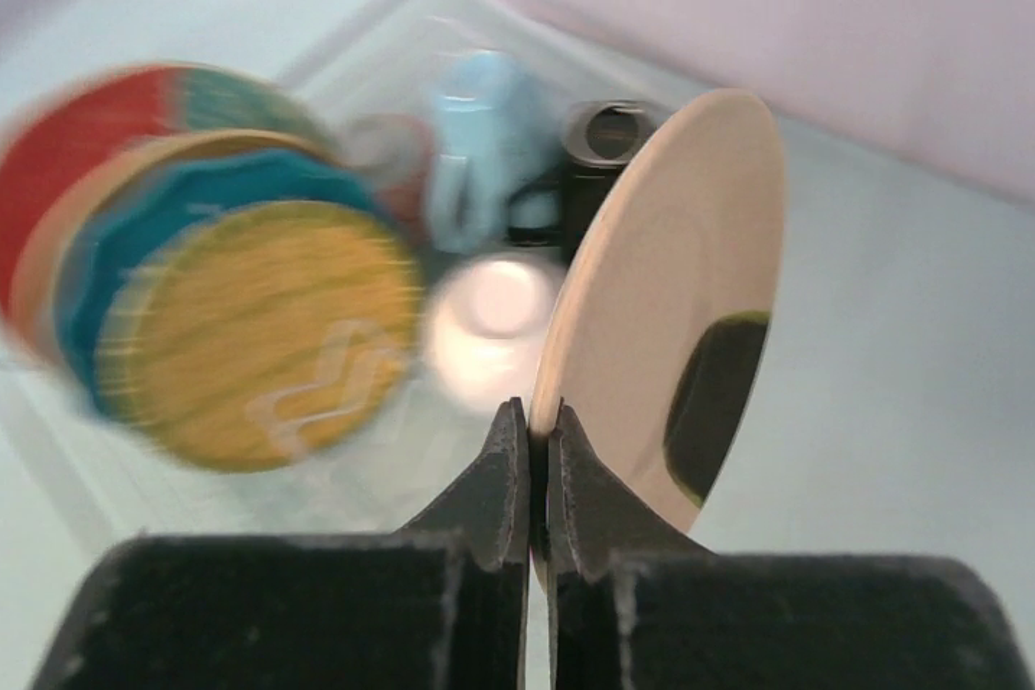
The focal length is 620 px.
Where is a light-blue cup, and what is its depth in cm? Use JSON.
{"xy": [497, 129], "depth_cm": 38.4}
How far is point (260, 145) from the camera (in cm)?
32.7
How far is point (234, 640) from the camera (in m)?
0.031
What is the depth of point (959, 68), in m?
0.408
